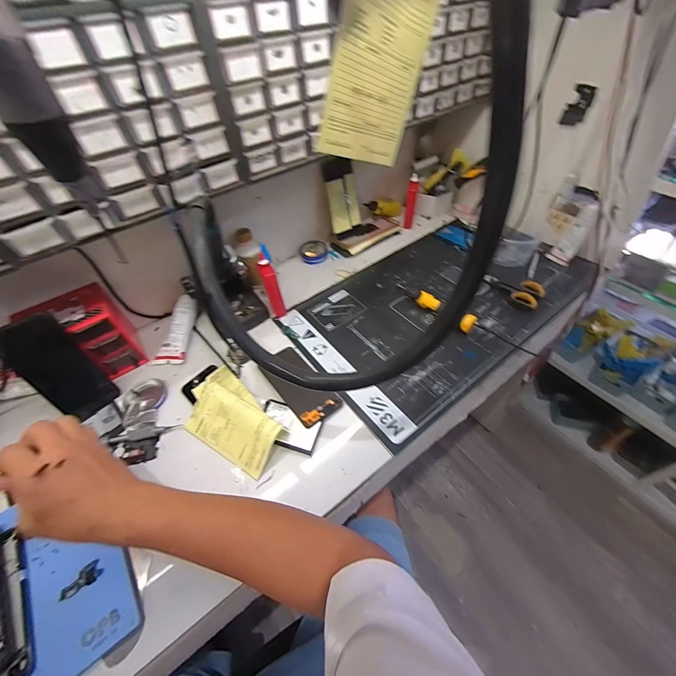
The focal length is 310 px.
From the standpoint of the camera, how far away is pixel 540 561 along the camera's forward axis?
0.958 m

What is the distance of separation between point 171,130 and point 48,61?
0.113 m

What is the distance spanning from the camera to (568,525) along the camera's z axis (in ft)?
3.288

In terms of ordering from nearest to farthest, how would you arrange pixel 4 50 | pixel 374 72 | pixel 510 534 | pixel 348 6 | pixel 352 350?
pixel 4 50 < pixel 348 6 < pixel 374 72 < pixel 352 350 < pixel 510 534

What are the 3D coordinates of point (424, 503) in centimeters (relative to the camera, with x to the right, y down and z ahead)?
(29.0, 55.5, 104.9)

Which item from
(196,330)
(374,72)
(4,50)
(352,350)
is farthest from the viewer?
(196,330)

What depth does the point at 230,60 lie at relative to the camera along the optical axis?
0.358 metres

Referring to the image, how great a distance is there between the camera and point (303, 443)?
433 millimetres

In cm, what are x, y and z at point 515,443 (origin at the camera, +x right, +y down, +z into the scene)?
(65.8, 39.0, 116.3)

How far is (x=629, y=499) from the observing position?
1.024 m

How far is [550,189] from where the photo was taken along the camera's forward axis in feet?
2.133

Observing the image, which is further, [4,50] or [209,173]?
[209,173]

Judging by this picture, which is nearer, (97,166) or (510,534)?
(97,166)

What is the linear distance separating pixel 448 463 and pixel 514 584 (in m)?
0.364

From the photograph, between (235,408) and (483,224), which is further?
(235,408)

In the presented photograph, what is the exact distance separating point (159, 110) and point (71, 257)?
0.796ft

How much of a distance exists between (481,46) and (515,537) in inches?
51.13

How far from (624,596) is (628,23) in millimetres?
1283

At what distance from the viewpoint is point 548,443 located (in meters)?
1.133

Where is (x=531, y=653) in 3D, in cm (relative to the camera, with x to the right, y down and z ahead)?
(49.8, 81.1, 80.6)

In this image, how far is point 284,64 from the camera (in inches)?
15.71

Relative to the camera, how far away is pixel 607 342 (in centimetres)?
102.6

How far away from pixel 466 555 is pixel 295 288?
3.146ft
